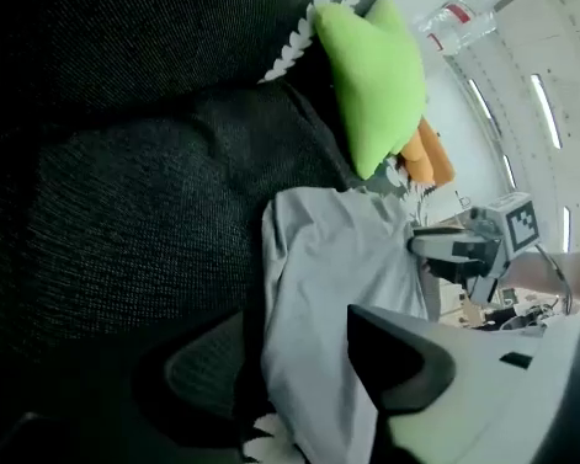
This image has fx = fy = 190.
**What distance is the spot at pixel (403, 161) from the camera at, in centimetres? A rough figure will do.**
50 centimetres

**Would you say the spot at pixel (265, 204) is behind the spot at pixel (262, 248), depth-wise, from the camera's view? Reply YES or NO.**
YES

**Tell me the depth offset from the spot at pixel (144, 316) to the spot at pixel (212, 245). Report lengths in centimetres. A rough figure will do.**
4 centimetres

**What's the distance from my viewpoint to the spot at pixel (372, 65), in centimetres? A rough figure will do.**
18 centimetres

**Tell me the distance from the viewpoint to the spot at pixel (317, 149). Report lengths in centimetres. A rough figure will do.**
20 centimetres

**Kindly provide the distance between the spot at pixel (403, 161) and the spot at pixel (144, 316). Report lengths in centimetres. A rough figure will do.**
65 centimetres

